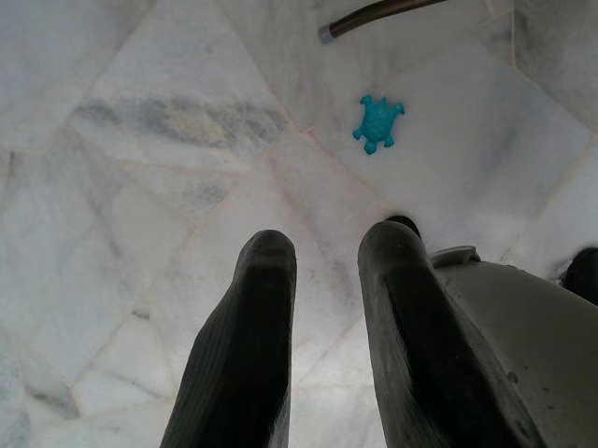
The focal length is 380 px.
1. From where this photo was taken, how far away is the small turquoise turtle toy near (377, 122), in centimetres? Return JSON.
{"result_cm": 60.2}
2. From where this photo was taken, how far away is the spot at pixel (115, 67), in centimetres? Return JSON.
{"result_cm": 67.0}
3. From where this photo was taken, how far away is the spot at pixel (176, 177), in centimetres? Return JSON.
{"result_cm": 66.3}
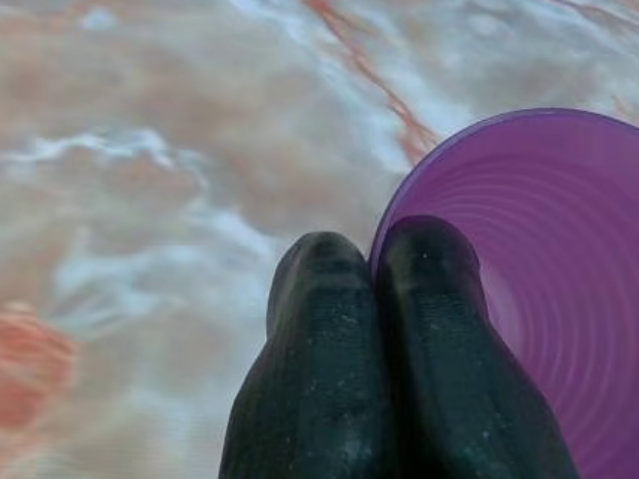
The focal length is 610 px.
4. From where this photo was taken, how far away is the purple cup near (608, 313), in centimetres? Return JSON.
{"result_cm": 13.4}
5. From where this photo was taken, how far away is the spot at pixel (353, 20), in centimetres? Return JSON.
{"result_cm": 35.4}
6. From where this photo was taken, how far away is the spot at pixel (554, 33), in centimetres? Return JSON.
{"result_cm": 38.8}
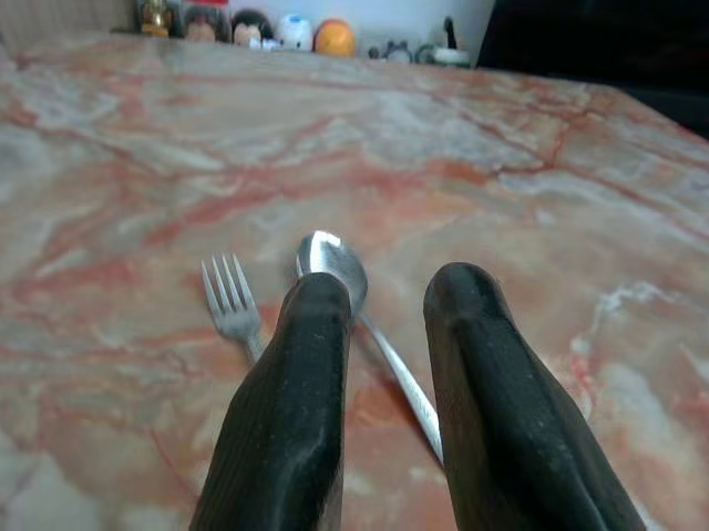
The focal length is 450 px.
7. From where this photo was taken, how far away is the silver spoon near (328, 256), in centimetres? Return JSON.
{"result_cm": 26.3}
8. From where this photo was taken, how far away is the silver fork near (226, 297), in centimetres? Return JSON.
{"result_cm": 25.3}
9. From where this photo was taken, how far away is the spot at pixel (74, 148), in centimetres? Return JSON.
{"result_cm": 36.2}
